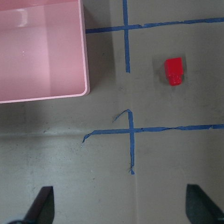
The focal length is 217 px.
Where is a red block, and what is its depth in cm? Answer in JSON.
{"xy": [173, 70], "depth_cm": 46.0}
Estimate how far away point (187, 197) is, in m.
0.143
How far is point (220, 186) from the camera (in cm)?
48.6
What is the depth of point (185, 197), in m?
0.493
